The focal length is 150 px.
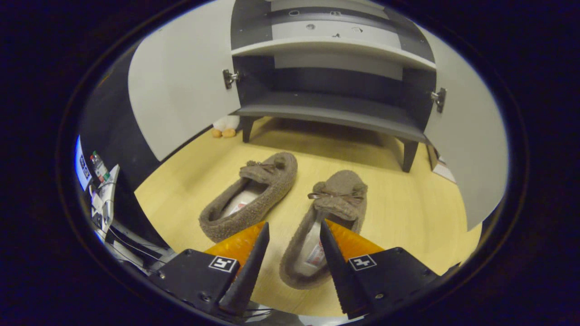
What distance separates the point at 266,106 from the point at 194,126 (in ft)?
0.618

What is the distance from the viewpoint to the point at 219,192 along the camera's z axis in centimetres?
28.9

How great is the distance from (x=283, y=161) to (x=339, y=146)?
0.644 feet

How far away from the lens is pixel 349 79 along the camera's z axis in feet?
1.307

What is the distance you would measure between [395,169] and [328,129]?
0.858ft

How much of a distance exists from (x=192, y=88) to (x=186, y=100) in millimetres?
31

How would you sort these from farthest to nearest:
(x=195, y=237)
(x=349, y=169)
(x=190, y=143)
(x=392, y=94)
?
(x=190, y=143) > (x=392, y=94) > (x=349, y=169) > (x=195, y=237)

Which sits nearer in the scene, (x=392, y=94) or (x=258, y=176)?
(x=258, y=176)

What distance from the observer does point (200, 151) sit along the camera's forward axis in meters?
0.427

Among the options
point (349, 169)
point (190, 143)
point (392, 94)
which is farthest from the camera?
point (190, 143)

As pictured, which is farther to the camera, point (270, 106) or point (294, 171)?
point (270, 106)

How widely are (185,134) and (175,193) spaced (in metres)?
0.185

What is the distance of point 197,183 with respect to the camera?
31.3 cm

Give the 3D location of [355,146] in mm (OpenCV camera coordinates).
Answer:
(184, -66, 379)

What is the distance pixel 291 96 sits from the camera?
412mm

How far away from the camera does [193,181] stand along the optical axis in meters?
0.318

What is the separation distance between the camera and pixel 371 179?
0.930 feet

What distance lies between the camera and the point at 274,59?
41.9cm

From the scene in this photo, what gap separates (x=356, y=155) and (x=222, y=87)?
385mm

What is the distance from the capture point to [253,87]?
0.371 metres

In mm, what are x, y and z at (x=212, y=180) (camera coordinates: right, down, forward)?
(-193, 40, 318)

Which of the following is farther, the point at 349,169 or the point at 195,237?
the point at 349,169

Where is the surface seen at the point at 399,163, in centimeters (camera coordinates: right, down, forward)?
(29.1, -1.0, 31.0)
